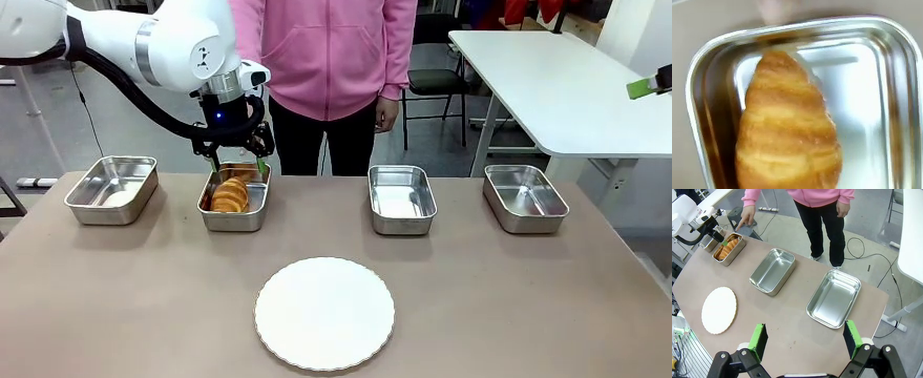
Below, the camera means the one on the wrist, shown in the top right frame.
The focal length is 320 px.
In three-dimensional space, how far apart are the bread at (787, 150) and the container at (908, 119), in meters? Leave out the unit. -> 0.074
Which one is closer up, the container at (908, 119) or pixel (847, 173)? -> container at (908, 119)
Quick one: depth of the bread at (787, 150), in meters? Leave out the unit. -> 0.180
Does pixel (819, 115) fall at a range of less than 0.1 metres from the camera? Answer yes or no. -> no
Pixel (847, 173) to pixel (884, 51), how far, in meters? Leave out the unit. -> 0.093
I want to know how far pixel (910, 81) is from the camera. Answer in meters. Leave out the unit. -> 0.170
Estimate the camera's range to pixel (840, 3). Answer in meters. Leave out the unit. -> 0.207
